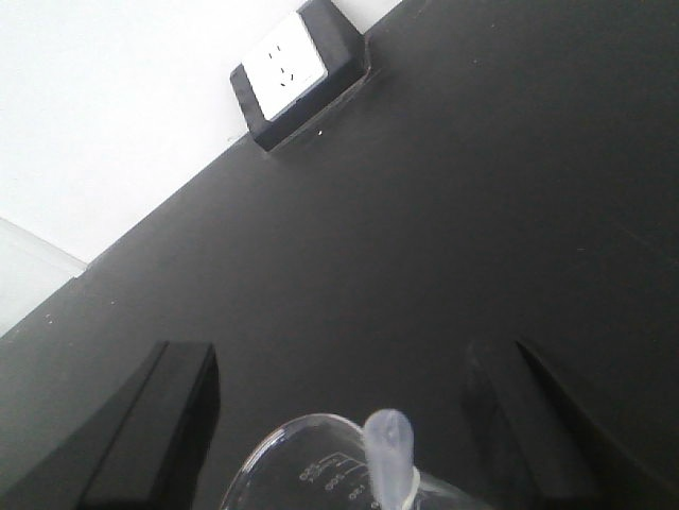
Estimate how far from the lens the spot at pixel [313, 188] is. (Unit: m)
0.469 m.
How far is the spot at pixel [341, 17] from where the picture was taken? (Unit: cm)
52.6 cm.
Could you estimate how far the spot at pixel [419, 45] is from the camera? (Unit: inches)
18.8 in.
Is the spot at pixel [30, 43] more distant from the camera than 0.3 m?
Yes.
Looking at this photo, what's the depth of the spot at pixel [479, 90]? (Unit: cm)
37.6 cm.
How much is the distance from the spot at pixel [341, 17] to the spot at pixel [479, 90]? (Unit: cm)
21.4 cm.
